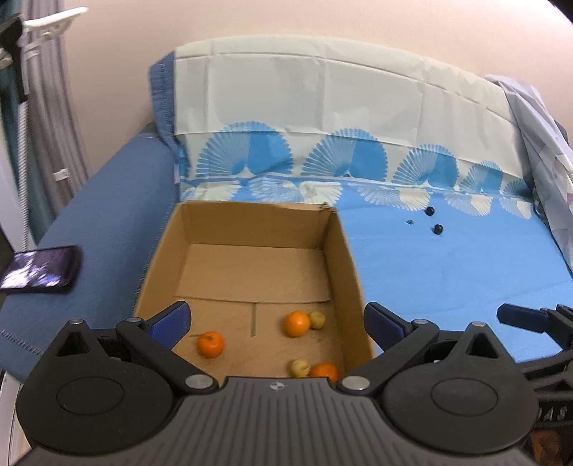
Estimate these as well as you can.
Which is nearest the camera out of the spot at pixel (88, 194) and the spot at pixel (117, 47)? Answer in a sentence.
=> The spot at pixel (88, 194) is the nearer one.
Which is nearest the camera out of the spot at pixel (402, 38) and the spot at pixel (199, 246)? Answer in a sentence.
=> The spot at pixel (199, 246) is the nearer one.
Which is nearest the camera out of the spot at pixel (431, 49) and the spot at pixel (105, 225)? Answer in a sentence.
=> The spot at pixel (105, 225) is the nearer one.
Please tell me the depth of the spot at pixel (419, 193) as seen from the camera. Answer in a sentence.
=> It's roughly 75.1cm from the lens.
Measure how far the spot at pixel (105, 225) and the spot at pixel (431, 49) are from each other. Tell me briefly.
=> Estimated: 110.4cm.
